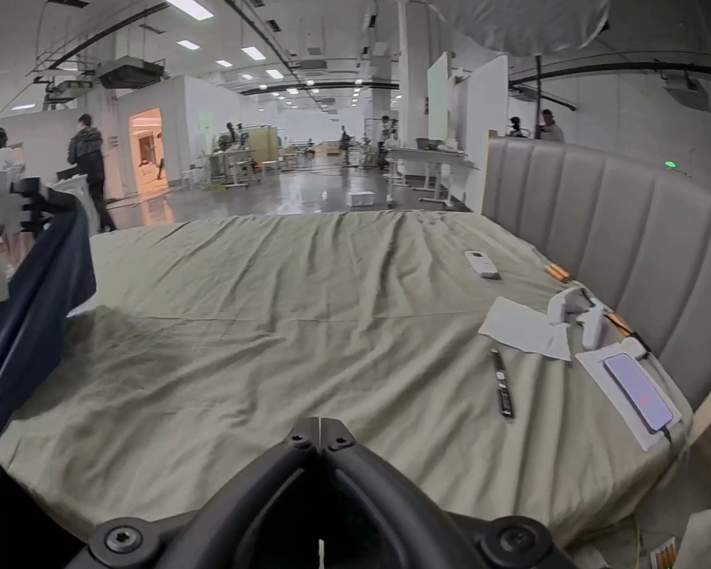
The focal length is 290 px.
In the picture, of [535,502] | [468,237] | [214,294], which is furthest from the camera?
[468,237]

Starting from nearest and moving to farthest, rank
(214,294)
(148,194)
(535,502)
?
(535,502) → (214,294) → (148,194)

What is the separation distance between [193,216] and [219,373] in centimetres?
385.8

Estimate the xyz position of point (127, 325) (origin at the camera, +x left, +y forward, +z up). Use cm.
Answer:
(42.8, 41.9, -7.3)

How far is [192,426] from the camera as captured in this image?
0.27 m

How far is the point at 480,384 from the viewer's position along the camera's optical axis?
352mm

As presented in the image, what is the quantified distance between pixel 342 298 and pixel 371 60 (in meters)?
8.09

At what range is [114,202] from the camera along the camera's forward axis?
16.577 ft

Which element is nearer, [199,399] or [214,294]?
[199,399]

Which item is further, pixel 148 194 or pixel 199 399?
pixel 148 194

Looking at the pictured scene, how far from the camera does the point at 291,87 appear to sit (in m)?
6.24

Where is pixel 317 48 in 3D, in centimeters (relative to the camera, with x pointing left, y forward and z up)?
(82.0, 604.1, 644.6)

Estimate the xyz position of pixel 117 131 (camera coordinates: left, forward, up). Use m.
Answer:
(6.031, 4.988, 4.170)

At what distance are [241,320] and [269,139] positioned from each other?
700.4 centimetres

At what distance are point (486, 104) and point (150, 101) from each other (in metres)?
7.39

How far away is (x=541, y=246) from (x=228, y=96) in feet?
27.30

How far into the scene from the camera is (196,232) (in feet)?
3.06

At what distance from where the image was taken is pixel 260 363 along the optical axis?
0.37 metres

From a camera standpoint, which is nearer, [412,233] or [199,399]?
[199,399]

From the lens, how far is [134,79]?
4174mm

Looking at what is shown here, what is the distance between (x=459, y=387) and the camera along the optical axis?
34.7cm

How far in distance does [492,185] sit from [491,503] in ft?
3.67

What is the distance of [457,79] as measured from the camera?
3463mm
